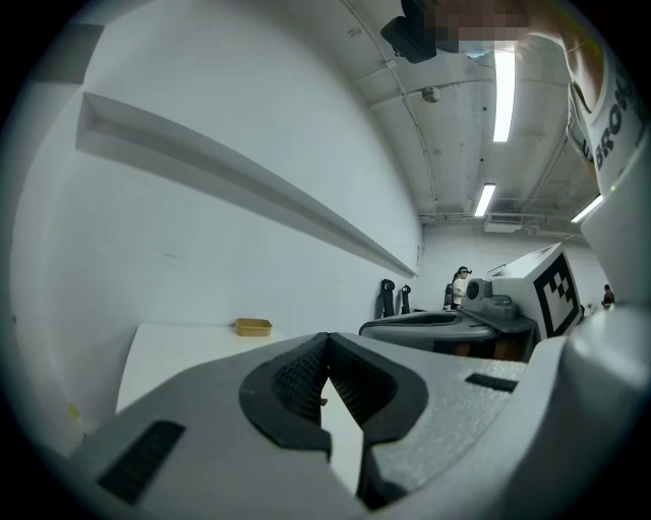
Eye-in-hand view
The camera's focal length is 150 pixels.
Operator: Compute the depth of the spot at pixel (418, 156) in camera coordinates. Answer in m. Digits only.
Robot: 2.08
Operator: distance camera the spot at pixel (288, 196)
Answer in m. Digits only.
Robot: 0.85
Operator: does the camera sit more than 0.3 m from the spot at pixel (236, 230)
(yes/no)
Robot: Yes.
